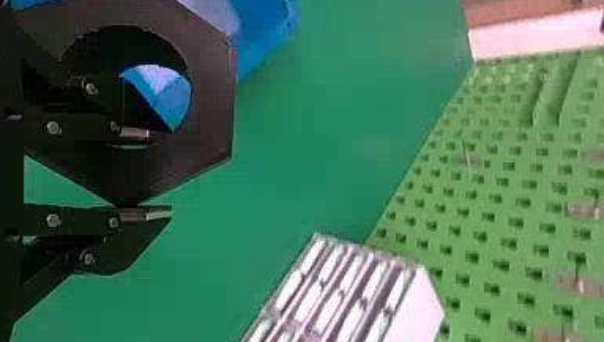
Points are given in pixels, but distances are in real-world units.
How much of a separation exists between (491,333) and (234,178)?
1.529 ft

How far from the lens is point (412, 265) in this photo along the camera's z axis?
49.6 centimetres

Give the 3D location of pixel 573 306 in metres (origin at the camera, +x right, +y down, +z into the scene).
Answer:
(0.407, 0.204, 0.495)

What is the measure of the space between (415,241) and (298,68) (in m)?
0.424

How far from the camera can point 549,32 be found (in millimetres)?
1251

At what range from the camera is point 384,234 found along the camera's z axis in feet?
2.534

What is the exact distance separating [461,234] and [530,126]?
34.3 cm

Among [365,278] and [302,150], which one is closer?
[365,278]

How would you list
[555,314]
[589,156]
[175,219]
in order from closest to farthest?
1. [175,219]
2. [555,314]
3. [589,156]

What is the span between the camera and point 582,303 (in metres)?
0.492

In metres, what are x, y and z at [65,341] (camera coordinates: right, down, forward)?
(-0.264, 0.190, 0.379)

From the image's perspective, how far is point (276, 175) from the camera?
56.5cm

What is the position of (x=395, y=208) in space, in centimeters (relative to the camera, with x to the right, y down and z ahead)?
(21.9, 8.9, 79.7)

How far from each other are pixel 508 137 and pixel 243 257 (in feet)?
2.197

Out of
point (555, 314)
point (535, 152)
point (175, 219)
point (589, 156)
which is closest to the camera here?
point (175, 219)

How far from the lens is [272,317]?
1.778 feet

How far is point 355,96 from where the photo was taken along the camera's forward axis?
68.5cm

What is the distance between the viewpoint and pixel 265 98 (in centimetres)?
53.1

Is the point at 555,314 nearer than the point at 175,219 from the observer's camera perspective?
No

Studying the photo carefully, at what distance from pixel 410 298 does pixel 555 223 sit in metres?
0.336

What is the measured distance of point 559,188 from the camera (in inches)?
25.55

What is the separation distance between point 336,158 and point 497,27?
48.54 inches

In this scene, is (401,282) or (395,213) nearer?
(401,282)
